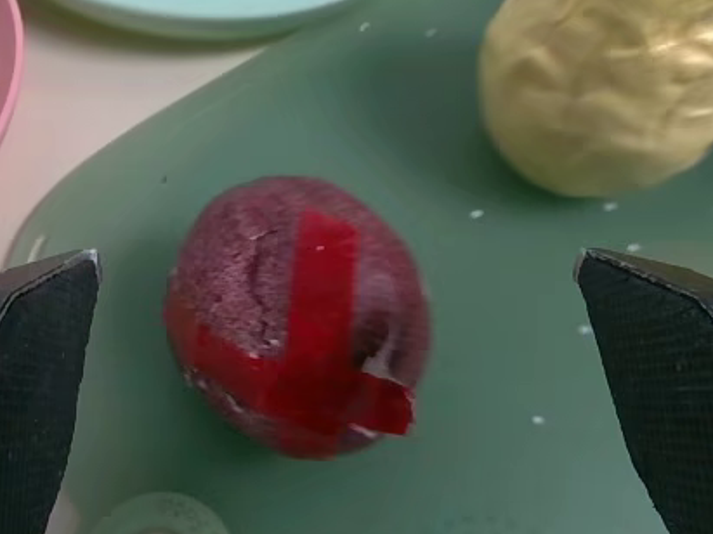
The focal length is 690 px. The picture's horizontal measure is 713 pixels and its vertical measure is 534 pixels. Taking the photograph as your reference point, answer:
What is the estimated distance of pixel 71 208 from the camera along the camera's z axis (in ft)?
0.606

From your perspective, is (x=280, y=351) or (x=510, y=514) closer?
(x=280, y=351)

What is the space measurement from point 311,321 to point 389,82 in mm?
128

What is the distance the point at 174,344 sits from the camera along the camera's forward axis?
142 millimetres

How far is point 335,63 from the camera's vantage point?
0.767 ft

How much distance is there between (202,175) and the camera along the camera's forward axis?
0.654 ft

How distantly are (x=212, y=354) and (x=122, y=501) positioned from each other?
46 millimetres

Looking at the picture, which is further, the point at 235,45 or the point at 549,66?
the point at 235,45

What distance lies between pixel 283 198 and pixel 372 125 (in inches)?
3.54

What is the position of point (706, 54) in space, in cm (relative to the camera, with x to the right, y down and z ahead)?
(8.4, -5.1, 17.0)

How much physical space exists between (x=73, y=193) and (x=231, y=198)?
0.071 m

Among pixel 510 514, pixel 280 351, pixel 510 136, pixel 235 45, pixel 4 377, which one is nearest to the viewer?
pixel 4 377

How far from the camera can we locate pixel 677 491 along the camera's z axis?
85 mm

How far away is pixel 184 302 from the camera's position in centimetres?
13.7

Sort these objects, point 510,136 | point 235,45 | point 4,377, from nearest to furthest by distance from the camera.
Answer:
1. point 4,377
2. point 510,136
3. point 235,45

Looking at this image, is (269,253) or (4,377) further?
(269,253)

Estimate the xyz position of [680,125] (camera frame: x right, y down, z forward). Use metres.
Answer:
(0.081, -0.036, 0.179)

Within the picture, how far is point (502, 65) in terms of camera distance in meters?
0.188

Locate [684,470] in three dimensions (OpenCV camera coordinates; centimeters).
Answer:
(3.7, 2.3, 8.3)

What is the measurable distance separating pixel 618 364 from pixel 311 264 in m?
0.058

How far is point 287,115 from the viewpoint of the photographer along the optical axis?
8.58 inches

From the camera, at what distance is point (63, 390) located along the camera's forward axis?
8.4 centimetres
